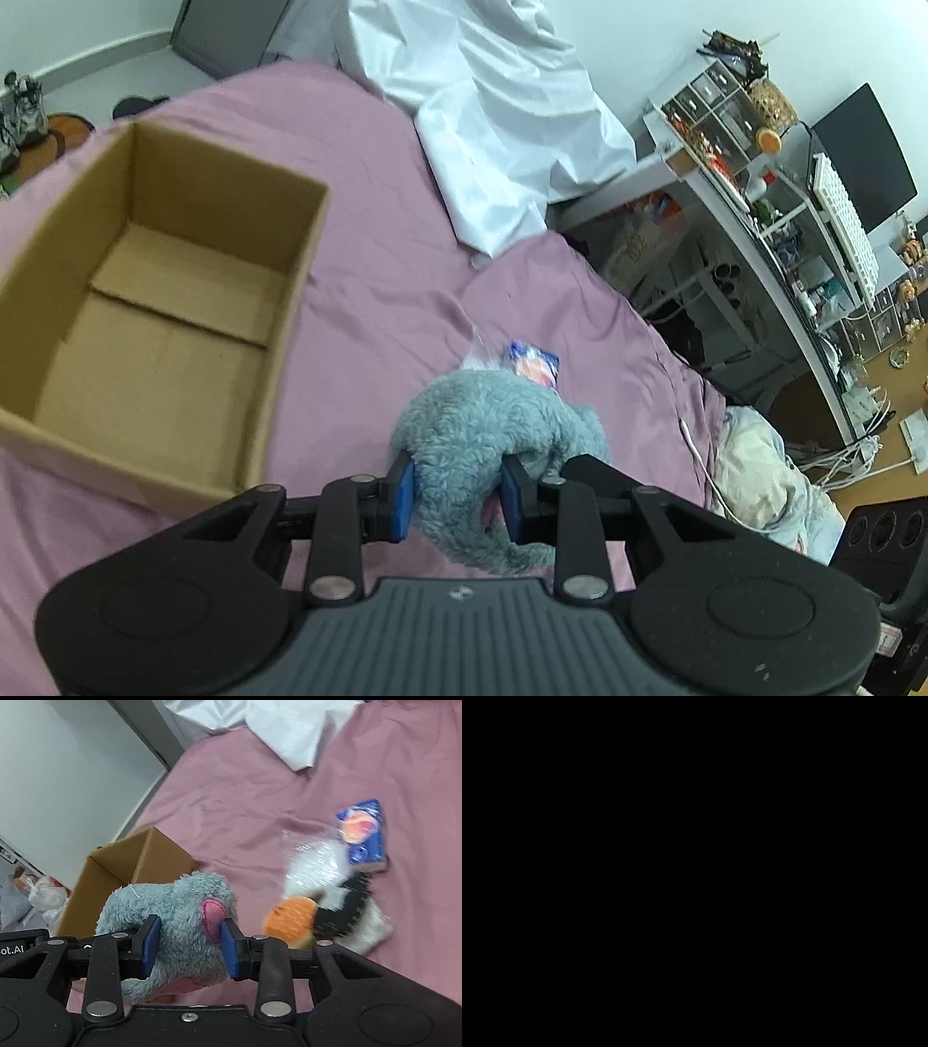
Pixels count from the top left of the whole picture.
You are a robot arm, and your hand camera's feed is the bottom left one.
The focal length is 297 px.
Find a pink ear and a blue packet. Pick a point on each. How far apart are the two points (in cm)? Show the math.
Pink ear: at (213, 918), depth ≈ 13.6 cm
Blue packet: at (364, 835), depth ≈ 25.4 cm
Gap in the image plane ≈ 16.7 cm
Depth gap = 25.4 - 13.6 = 11.8 cm
Straight-line distance = sqrt(gap in the image plane^2 + depth gap^2) = sqrt(16.7^2 + 11.8^2) = 20.4 cm
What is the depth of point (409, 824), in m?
0.239
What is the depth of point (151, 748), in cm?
173.0
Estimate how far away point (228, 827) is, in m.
0.435
